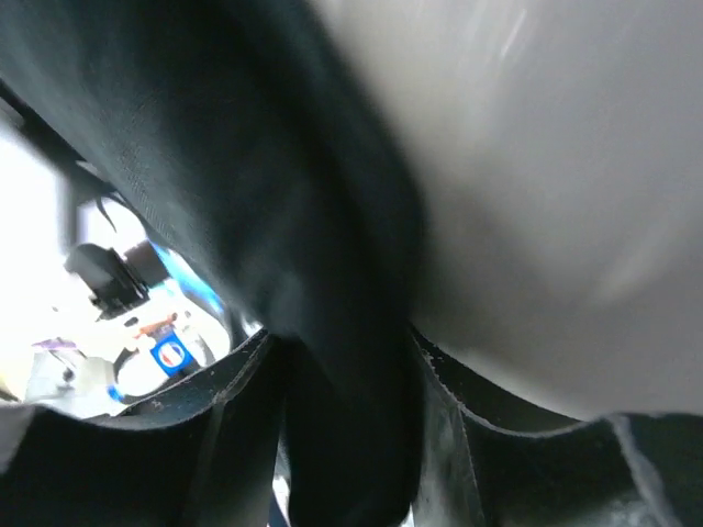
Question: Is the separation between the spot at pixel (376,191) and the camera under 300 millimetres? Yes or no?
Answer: Yes.

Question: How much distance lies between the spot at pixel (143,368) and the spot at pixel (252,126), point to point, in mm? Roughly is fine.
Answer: 919 millimetres.

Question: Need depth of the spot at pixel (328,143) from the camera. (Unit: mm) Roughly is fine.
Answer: 109 millimetres.

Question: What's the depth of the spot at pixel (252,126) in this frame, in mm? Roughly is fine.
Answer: 105 millimetres.

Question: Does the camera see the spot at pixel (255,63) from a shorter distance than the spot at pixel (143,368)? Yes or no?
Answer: Yes.

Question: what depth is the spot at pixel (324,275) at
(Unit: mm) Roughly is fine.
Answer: 110 millimetres.

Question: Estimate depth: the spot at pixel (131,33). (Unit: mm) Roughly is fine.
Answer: 97 millimetres.

